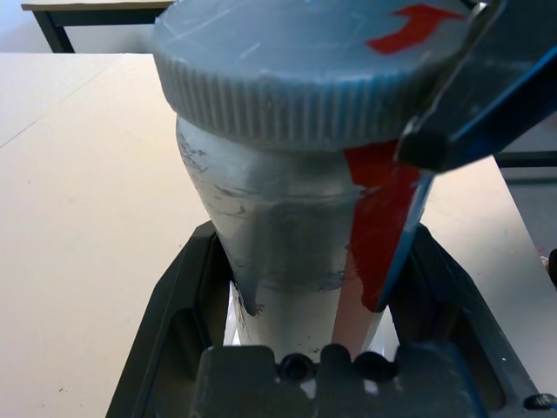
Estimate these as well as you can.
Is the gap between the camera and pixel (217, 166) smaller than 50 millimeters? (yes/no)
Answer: no
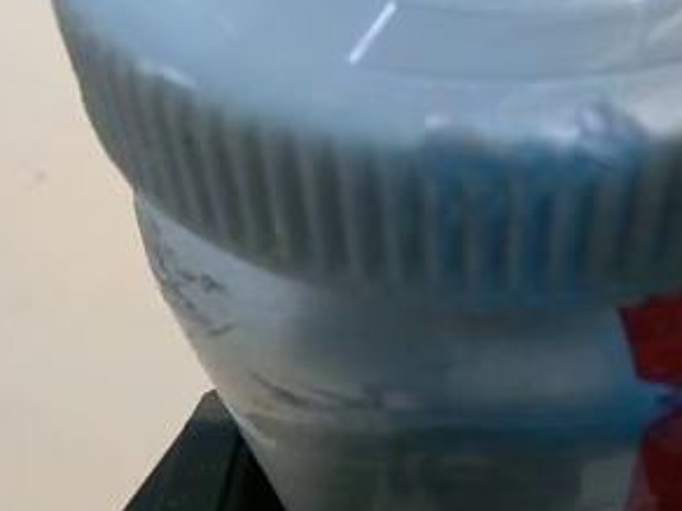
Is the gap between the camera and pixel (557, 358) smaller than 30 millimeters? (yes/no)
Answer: no
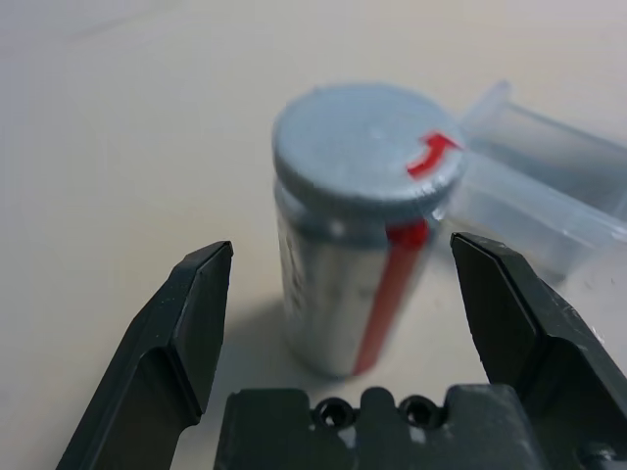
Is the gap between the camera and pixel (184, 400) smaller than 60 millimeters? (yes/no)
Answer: no
